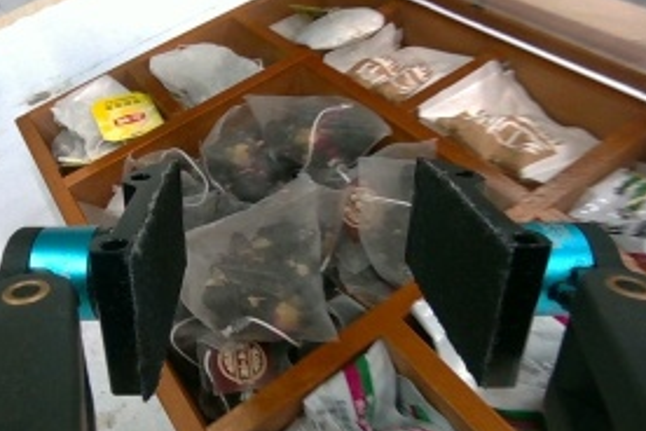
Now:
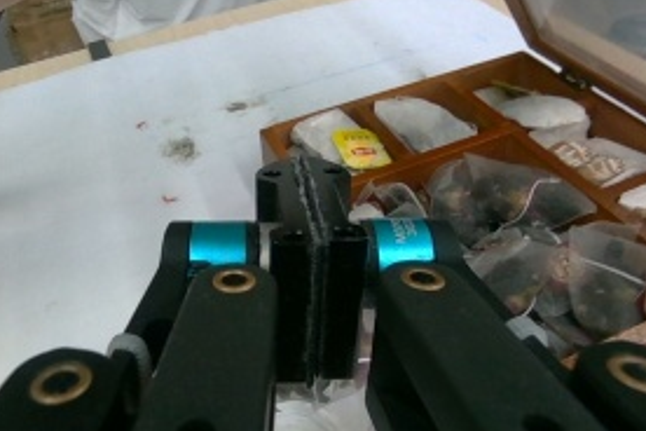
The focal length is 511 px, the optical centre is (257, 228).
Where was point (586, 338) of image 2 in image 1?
[388, 294]
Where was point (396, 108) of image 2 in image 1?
[173, 60]
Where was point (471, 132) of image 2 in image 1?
[256, 69]
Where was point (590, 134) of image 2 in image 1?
[402, 45]
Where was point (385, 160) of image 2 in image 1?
[155, 124]
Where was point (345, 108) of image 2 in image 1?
[115, 73]
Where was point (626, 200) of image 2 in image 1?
[426, 112]
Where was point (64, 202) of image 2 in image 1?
out of view
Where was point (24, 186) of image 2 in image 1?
out of view
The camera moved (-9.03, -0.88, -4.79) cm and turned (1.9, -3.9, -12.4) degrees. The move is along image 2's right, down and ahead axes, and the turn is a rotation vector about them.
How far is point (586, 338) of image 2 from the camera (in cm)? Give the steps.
In image 1: (388, 294)
Lens distortion: small
Corrected for the turn = (388, 294) rotated by (-1.9, 3.9, 12.4) degrees = (407, 344)
Disparity in x = 407 - 586 = -179 px
Pixels from centre = 407 - 257 = 150 px
Depth = (focal length * move right - pixels from centre * move ahead) / disparity = (511 * (-9.03) - 150 * (-4.79)) / (-179) = (-4614.33 - (-718.5)) / (-179) = -3895.83 / (-179) = 21.8 cm
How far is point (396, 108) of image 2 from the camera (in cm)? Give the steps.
In image 1: (173, 60)
Lens distortion: small
Corrected for the turn = (173, 60) rotated by (-1.9, 3.9, 12.4) degrees = (244, 69)
Disparity in x = 244 - 396 = -152 px
Pixels from centre = 244 - 257 = -13 px
Depth = (focal length * move right - pixels from centre * move ahead) / disparity = (511 * (-9.03) - (-13) * (-4.79)) / (-152) = (-4614.33 - 62.27) / (-152) = -4676.6 / (-152) = 30.8 cm
